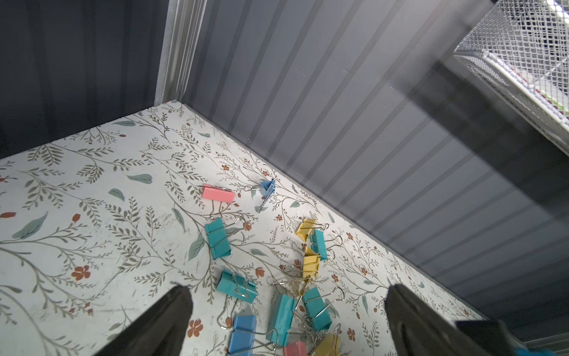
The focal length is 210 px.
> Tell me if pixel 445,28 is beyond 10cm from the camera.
Yes
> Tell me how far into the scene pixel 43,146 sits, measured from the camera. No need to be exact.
27cm
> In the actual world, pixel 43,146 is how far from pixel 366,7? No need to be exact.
51cm
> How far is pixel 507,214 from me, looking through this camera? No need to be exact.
45cm
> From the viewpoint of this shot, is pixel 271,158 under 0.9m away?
Yes
